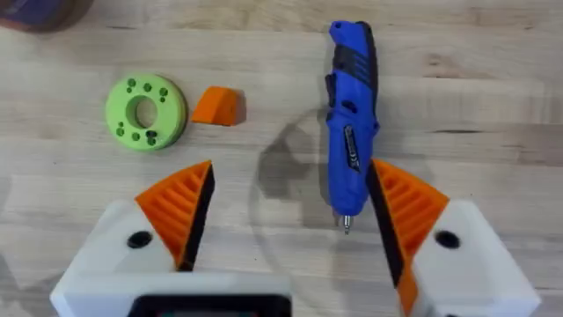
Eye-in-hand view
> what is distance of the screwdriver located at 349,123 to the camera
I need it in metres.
about 0.329m
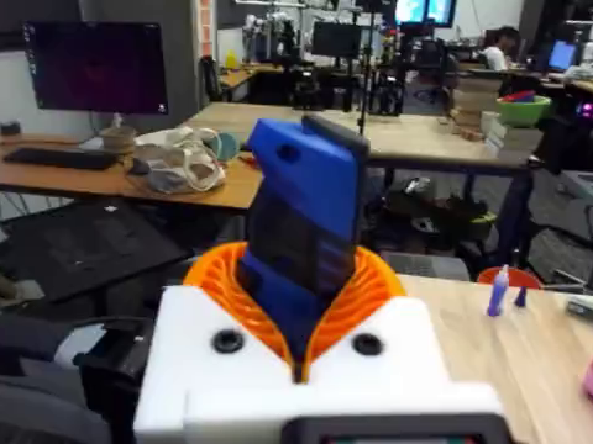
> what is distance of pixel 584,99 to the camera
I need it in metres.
about 3.589m
